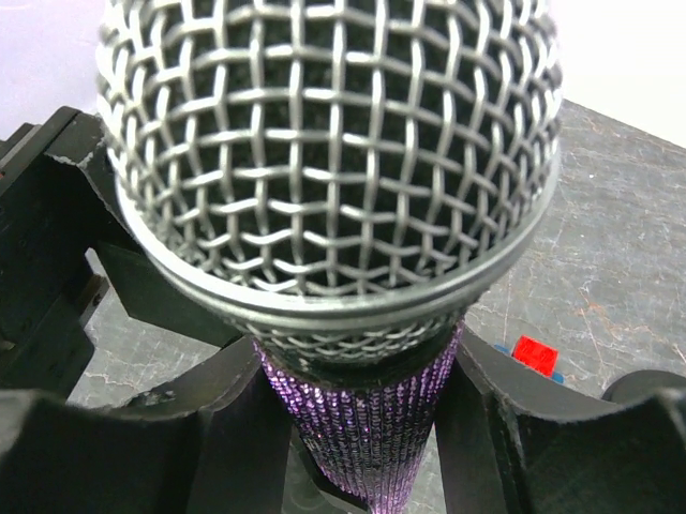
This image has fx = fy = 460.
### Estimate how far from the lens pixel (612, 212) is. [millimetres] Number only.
508

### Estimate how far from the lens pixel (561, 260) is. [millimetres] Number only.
471

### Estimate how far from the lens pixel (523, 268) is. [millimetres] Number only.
468

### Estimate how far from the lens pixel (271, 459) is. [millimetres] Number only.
104

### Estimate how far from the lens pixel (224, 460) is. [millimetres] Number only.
71

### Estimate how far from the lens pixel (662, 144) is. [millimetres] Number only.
570

